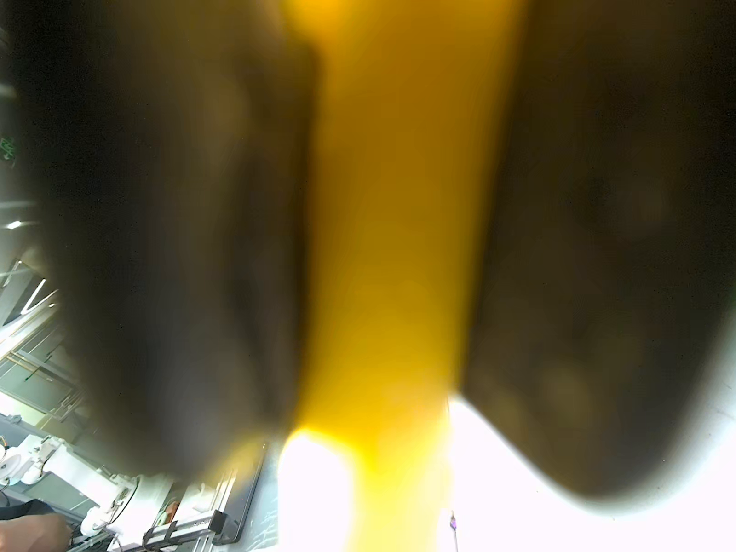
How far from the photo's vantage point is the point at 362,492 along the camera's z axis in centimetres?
7.5

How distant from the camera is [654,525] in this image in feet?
0.85

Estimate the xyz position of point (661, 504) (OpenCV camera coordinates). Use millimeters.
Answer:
(242, 176, 264)

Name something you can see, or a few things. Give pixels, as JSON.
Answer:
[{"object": "napkin", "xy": [402, 239]}]

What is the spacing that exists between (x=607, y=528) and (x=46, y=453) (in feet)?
3.46

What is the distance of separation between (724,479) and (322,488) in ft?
1.19

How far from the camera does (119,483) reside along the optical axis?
75.2cm

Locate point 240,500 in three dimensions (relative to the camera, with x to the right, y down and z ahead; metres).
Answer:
(-0.249, 0.408, 0.604)

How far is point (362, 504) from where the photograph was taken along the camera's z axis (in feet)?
0.25

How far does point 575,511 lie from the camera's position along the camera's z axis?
29.5cm

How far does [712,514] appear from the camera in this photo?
0.803 feet

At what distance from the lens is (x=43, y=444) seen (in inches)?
27.39

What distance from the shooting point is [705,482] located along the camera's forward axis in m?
0.26

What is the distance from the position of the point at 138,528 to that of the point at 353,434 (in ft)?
3.18
